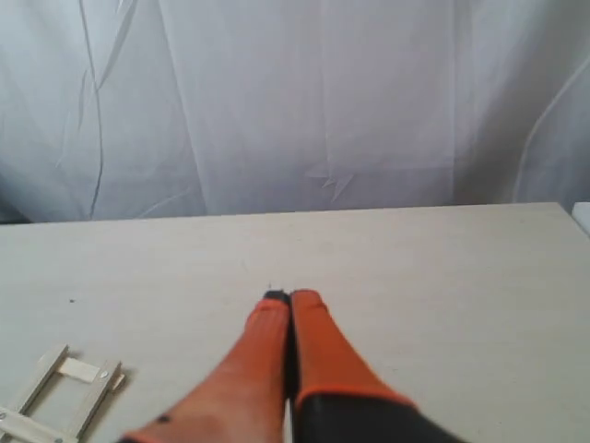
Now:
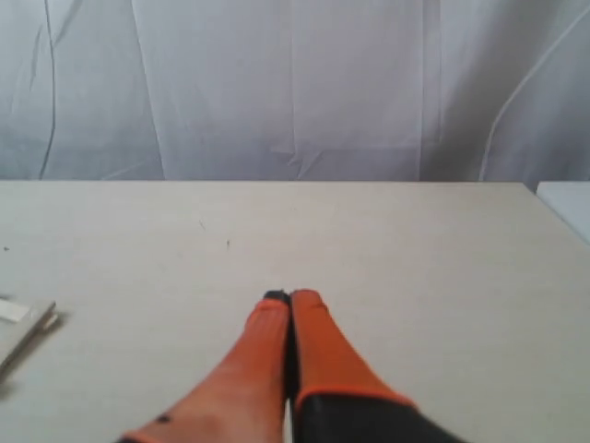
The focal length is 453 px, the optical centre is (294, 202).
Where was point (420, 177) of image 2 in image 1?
[453, 196]
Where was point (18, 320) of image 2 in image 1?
[91, 381]
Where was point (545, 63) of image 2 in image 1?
[581, 77]
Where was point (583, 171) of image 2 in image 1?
out of view
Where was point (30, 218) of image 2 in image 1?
[90, 264]
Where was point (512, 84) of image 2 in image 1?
[546, 100]
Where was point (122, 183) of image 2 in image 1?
[168, 220]
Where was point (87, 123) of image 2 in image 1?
[131, 159]
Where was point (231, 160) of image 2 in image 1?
[267, 185]
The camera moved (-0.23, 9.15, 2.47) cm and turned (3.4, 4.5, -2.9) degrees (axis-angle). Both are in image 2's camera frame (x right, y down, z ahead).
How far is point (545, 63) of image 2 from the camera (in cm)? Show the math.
In image 1: (581, 77)
Lens distortion: small
With the camera's turn undone = (581, 77) rotated by (-3.4, -4.5, 2.9) degrees = (535, 123)
Shift in y = 123 - 63 = 60 px
Pixels from centre = 123 - 202 = -79 px
Depth = (focal length · move down - pixels from centre · move ahead) / shift = (453 · 9.15 - (-79) · 2.47) / 60 = (4144.95 - (-195.13)) / 60 = 4340.08 / 60 = 72.3 cm
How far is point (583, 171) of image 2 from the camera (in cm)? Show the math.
In image 1: out of view, so can't triangulate
Depth ≈ 80.2 cm
